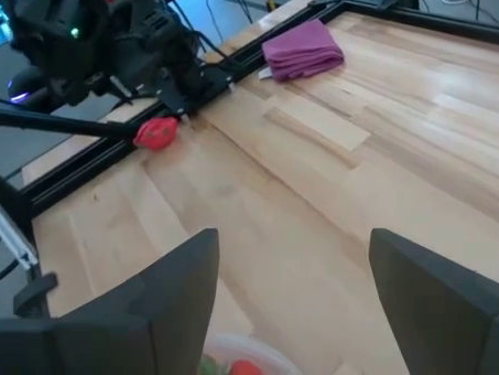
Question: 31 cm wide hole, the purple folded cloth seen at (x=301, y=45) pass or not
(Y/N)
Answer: Y.

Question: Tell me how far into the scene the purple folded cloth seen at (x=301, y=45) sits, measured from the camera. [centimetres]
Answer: 64.2

